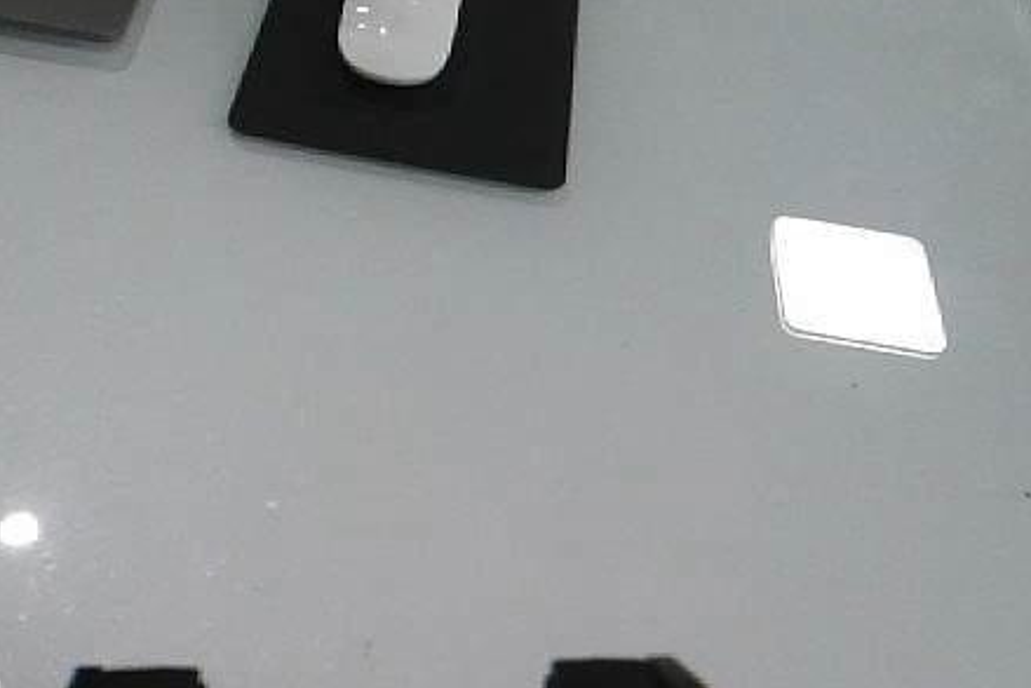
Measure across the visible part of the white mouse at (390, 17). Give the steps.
Physical size ≈ 5.8 cm
Endpoints: (343, 7), (455, 32)
Size in pixels = √((455 - 343)² + (32 - 7)²) = 115 px
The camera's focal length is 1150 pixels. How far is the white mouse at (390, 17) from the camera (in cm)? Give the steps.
Depth = focal length × physical size / size in pixels = 1150 × 5.8 / 115 = 58.0 cm
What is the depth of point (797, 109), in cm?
61.0
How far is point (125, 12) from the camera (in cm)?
58.4
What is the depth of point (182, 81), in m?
0.570
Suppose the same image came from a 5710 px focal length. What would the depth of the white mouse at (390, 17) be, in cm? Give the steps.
Depth = focal length × physical size / size in pixels = 5710 × 5.8 / 115 = 288.0 cm
